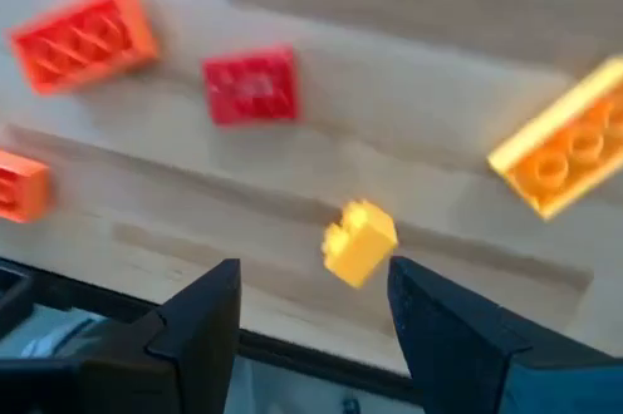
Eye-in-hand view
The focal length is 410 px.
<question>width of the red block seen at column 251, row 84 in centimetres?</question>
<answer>4.4 cm</answer>
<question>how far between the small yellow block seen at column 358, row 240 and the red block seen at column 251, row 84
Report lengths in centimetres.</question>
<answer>My estimate is 8.9 cm.</answer>
